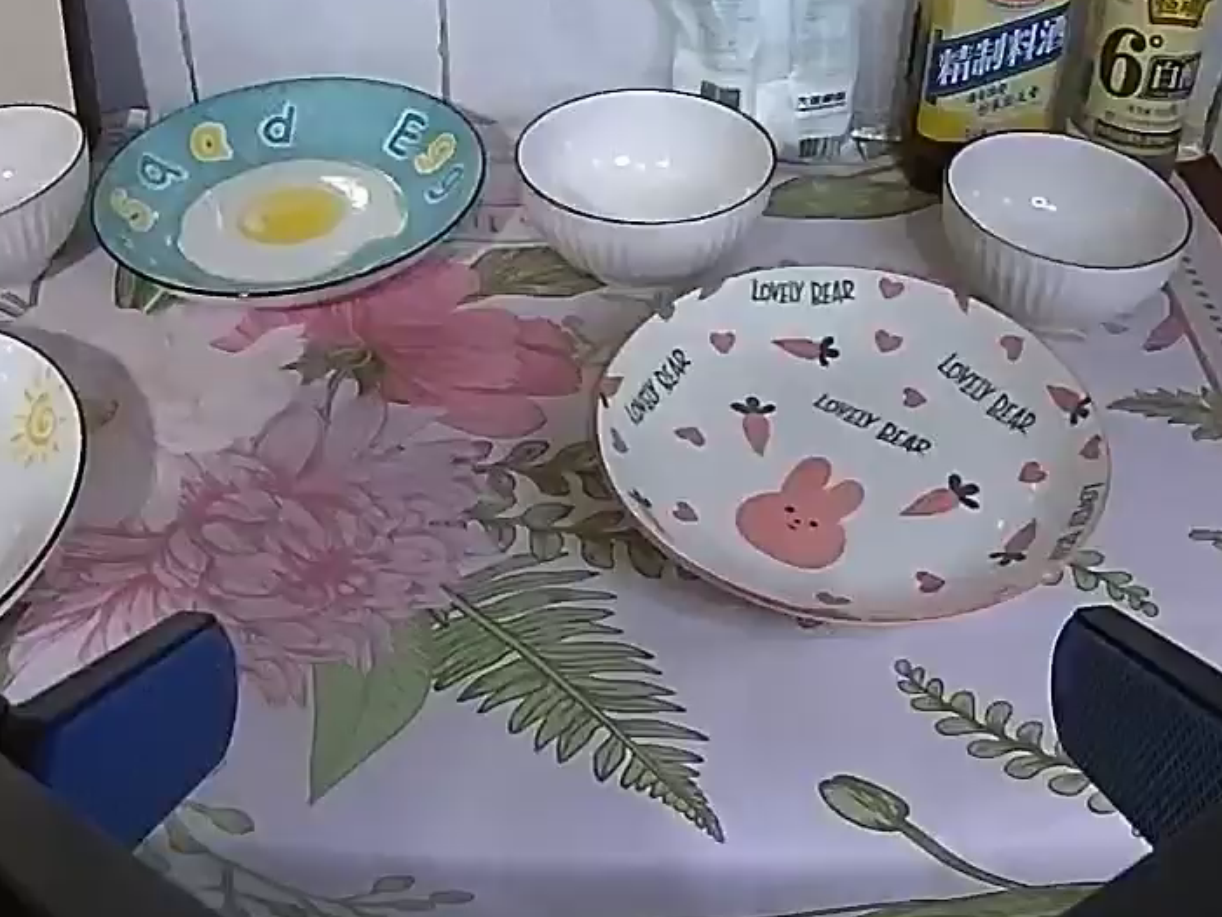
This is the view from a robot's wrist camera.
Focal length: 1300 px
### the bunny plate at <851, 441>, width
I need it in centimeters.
20.0 cm

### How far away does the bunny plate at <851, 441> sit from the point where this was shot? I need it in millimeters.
521 mm

